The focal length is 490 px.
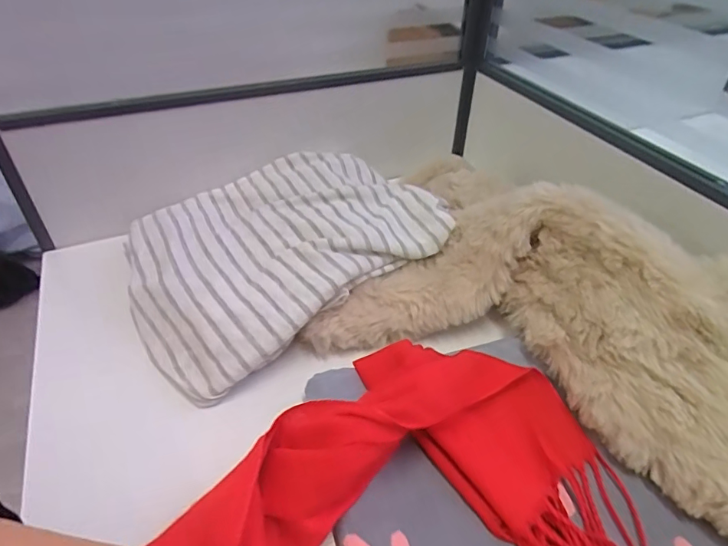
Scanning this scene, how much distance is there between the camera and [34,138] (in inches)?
20.97

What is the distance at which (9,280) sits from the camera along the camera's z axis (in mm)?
1573

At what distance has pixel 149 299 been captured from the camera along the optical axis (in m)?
0.418

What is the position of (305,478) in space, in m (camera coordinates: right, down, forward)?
(-0.034, 0.120, 0.284)

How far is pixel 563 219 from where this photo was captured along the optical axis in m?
0.379

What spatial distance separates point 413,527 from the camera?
0.980 feet

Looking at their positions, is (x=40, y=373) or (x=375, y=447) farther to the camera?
(x=40, y=373)

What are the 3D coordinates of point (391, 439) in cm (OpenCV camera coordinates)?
(1.7, 10.0, 29.4)

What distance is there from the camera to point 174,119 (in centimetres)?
50.9

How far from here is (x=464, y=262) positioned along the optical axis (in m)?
0.421

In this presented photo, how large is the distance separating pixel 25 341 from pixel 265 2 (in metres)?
1.642

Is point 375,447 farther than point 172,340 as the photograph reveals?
No

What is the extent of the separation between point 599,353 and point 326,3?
39.3 centimetres

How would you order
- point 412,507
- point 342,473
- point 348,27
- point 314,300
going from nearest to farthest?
point 342,473 → point 412,507 → point 314,300 → point 348,27

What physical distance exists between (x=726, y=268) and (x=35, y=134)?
651 millimetres

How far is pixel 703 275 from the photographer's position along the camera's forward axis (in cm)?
33.1

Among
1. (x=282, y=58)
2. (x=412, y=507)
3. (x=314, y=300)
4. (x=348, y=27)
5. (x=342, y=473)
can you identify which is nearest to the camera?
(x=342, y=473)

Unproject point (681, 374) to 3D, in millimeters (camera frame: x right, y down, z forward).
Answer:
(210, 67, 323)

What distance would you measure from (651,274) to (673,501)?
0.145m

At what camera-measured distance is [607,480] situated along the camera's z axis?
1.047ft

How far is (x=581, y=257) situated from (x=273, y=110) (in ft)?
1.166

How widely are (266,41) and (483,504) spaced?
511mm

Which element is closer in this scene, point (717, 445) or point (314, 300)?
point (717, 445)
